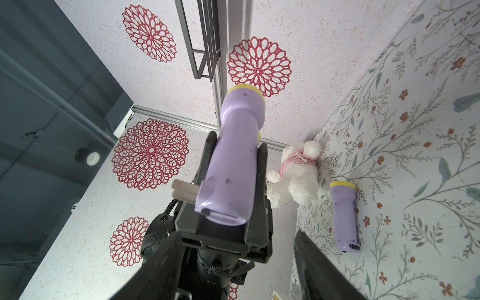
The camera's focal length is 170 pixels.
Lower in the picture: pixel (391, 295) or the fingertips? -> pixel (391, 295)
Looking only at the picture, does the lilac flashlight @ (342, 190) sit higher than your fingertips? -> yep
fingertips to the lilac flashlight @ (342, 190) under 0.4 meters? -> yep
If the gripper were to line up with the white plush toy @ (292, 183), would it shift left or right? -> right
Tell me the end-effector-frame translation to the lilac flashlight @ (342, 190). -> right by 0.210 meters; down by 0.137 meters; forward by 0.208 meters
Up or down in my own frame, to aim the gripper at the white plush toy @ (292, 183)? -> down
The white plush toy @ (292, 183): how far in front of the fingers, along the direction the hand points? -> 0.305 meters
